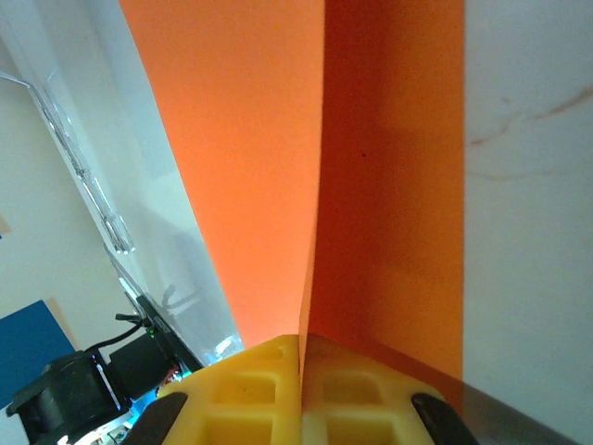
### What is the distance between the camera and the point at (27,277) in cm? Digits only.
59.3

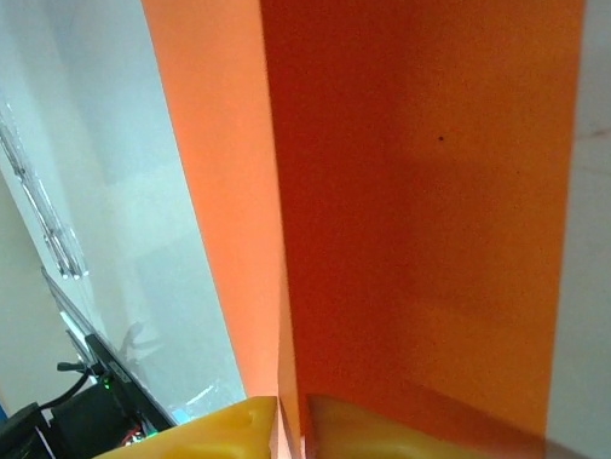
### What is the distance between the camera and the point at (9,373) in cm? Digits only.
64.4

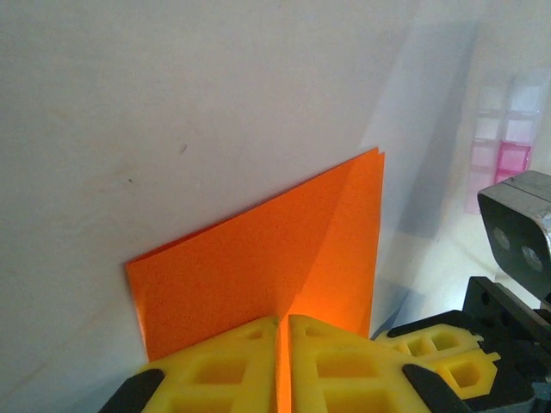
### What is the distance between the camera and the point at (201,163) in cm? Digits only.
6.6

